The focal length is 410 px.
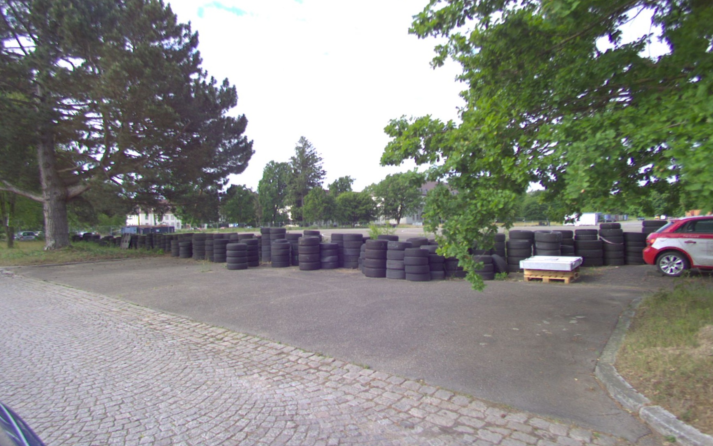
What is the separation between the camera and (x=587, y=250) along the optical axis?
12345 mm

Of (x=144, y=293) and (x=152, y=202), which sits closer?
(x=144, y=293)

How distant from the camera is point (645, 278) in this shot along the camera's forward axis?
1030 centimetres

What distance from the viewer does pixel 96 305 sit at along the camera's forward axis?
8.52 metres

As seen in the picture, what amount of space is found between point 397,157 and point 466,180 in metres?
1.26

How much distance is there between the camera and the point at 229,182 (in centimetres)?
2124

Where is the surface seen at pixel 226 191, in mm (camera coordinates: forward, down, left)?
(23593, -1800, 7667)

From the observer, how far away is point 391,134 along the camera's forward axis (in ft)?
21.7

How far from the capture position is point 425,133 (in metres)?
5.82

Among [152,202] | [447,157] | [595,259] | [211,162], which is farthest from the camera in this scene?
[152,202]

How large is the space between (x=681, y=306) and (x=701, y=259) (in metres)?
4.79

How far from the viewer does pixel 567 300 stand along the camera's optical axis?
25.6ft

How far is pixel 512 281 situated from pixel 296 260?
696 cm

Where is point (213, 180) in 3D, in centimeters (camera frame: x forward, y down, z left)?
(2025, -209, 723)

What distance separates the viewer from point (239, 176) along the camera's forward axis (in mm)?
23758

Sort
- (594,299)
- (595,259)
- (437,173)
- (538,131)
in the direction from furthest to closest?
(595,259)
(594,299)
(538,131)
(437,173)

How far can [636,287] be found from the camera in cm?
902

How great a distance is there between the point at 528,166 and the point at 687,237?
846cm

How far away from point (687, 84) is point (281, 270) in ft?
37.9

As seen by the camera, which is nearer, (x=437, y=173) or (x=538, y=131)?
(x=437, y=173)

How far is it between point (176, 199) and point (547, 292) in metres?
22.0

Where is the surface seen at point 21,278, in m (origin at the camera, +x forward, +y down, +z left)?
(13.61, 1.87, 11.67)

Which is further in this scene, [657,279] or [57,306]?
[657,279]
